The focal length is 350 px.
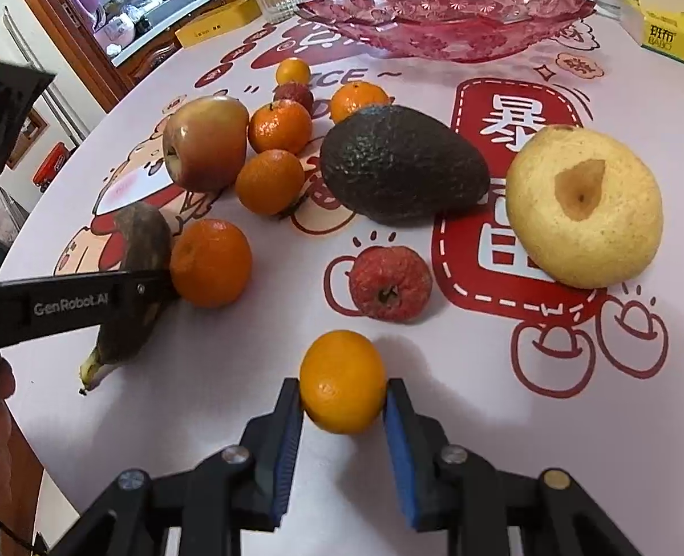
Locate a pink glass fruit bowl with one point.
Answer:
[447,12]

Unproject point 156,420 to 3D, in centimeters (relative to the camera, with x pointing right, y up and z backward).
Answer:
(-10.0, -7.5, -15.6)

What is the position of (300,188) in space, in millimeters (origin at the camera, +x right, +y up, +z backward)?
(-23, 51, -193)

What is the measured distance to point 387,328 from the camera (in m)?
0.150

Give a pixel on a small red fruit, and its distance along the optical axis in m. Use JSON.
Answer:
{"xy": [390, 282], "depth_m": 0.130}

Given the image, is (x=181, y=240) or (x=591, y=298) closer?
(x=591, y=298)

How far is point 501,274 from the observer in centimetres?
14.8

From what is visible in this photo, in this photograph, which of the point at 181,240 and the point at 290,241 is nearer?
the point at 181,240

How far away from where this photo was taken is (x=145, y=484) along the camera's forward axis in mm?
57

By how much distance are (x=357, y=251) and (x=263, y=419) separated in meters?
0.103

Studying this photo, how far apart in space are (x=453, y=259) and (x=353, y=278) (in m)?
0.054

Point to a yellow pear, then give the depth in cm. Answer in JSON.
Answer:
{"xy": [583, 207], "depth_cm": 10.4}

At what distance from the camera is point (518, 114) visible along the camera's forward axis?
201 mm

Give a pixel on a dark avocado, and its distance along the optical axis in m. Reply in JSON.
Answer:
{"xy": [401, 165], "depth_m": 0.144}

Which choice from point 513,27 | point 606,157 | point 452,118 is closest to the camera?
point 606,157

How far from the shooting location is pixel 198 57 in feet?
1.601

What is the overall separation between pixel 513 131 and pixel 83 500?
366 millimetres

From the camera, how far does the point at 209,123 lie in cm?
18.6

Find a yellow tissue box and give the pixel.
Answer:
(678, 36)

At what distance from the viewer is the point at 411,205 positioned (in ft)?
0.503

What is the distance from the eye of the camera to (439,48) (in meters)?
0.206

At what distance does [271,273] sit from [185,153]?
0.095m
